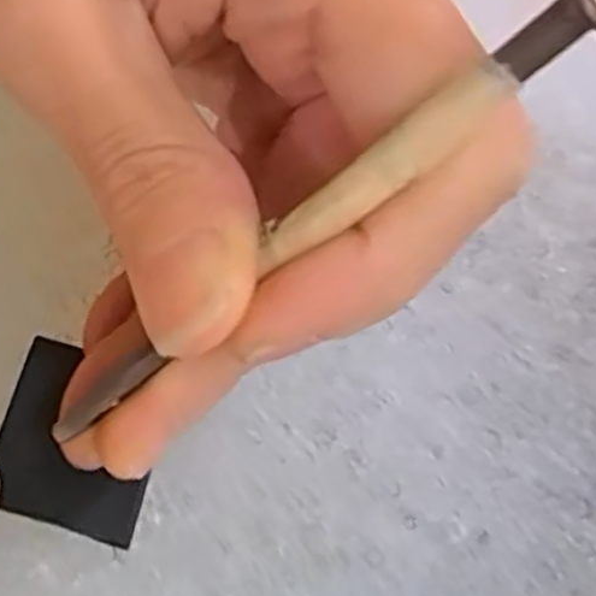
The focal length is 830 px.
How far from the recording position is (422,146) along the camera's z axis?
9.5 centimetres

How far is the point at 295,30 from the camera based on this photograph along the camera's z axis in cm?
10.5

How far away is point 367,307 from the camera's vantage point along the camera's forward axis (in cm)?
10.2

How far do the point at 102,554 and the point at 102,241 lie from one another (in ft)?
0.186

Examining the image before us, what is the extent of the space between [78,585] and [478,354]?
0.080m

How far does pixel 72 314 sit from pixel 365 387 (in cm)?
5.5

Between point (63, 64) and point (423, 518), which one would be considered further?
point (423, 518)

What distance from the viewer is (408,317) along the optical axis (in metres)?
0.161

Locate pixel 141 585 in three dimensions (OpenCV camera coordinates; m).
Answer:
(-0.025, 0.045, 0.136)

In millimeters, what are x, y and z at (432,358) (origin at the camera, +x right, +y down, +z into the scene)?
(24, 10, 159)

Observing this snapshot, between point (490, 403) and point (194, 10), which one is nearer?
point (194, 10)

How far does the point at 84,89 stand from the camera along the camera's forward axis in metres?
0.108

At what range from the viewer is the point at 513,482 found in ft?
0.496

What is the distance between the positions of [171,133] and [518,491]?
8.7 centimetres

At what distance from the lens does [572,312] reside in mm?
166

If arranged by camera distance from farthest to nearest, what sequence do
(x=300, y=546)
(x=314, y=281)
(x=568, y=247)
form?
(x=568, y=247) > (x=300, y=546) > (x=314, y=281)

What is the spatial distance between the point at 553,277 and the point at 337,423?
2.07 inches

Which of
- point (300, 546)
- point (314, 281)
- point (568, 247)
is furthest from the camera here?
point (568, 247)

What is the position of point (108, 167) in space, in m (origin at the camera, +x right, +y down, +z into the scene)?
(-0.025, -0.017, 0.109)

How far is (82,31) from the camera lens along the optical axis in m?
0.108

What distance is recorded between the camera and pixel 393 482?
14.8 cm

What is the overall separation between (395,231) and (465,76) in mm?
19

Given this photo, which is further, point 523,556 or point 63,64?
point 523,556
